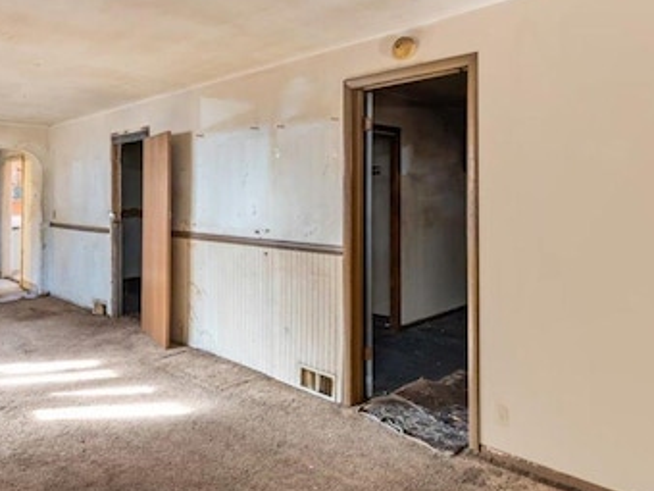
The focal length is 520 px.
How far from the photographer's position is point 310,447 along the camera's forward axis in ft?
9.83

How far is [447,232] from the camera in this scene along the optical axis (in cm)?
613

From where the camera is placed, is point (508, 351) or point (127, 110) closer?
point (508, 351)

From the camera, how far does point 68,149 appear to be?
20.3ft

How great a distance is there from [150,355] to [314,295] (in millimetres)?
1698

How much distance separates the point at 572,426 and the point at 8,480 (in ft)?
8.66

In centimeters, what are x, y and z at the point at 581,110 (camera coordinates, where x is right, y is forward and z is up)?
(112, 256, 63)

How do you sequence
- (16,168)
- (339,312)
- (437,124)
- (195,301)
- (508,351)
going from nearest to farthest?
(508,351)
(339,312)
(195,301)
(437,124)
(16,168)

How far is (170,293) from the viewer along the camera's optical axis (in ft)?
15.3

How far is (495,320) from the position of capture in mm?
2905

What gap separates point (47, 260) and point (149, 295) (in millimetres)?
2752

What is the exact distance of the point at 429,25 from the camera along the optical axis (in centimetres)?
297

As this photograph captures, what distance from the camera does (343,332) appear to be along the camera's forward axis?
3.55m

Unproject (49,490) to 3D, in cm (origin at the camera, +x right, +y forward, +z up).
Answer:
(-129, 235, -112)

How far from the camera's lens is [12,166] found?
7.81m

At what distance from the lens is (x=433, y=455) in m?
3.00

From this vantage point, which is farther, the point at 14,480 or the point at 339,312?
the point at 339,312

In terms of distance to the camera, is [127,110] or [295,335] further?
[127,110]

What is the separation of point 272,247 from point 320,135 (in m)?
0.93

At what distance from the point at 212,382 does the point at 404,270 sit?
2405mm

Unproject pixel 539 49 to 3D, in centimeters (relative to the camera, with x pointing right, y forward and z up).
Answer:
(99, 264, 96)

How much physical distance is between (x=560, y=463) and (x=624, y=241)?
1.07m

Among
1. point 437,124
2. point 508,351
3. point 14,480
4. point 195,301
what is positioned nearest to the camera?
point 14,480
